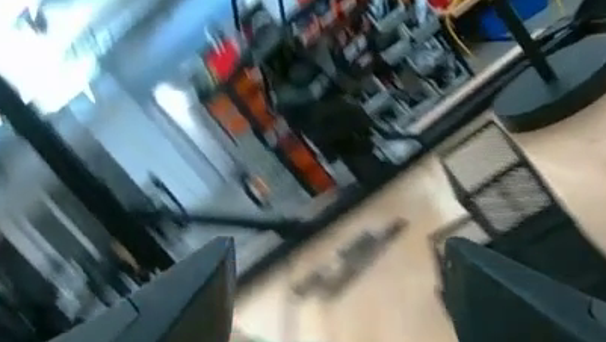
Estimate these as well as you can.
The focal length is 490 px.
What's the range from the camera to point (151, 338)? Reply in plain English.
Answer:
Estimated at 0.06 m.
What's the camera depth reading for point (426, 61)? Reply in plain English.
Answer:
Close to 2.27 m.
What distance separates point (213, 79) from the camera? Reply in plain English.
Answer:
2.70 m or so.
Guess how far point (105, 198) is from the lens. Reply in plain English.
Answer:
0.74 m.
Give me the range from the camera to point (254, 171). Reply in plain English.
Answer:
Somewhere near 3.02 m.
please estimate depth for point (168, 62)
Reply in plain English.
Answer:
Estimated at 4.44 m.
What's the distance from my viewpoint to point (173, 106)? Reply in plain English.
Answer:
That's 4.59 m.
